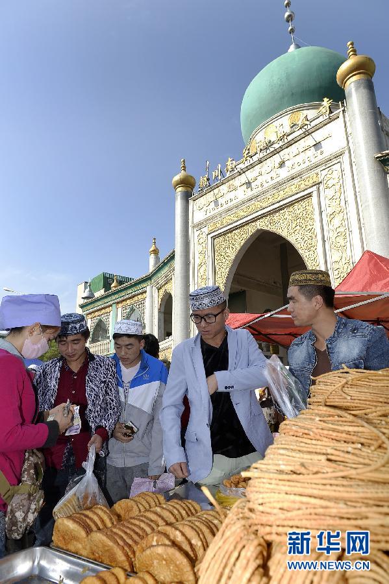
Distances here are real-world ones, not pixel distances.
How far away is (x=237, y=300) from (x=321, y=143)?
699 cm

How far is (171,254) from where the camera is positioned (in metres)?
13.0

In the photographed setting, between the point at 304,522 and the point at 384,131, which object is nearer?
the point at 304,522

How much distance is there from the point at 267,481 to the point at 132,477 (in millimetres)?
1863

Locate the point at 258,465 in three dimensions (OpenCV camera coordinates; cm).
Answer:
(12, 34, 70)

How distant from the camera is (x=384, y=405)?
0.74m

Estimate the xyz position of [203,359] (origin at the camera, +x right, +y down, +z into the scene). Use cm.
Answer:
(5, 40, 216)

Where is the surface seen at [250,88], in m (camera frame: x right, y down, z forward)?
(1.95, -7.02, 12.47)

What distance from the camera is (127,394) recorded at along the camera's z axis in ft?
8.02

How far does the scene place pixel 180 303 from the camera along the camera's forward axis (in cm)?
1066

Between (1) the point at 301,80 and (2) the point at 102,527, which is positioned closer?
(2) the point at 102,527

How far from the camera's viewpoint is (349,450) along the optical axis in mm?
642

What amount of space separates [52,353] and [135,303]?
713 cm

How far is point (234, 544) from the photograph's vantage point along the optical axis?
63 centimetres

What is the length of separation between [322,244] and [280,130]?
4918 millimetres

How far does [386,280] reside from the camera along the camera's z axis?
4684 millimetres

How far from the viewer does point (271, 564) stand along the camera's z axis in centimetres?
59

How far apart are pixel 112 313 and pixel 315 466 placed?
17761 millimetres

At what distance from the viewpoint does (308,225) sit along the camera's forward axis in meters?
8.51

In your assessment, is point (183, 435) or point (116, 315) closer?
point (183, 435)

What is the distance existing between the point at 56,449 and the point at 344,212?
7434 millimetres

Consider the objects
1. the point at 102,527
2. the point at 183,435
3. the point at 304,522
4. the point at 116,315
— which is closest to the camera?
the point at 304,522

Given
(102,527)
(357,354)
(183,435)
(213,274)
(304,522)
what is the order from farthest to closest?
1. (213,274)
2. (183,435)
3. (357,354)
4. (102,527)
5. (304,522)
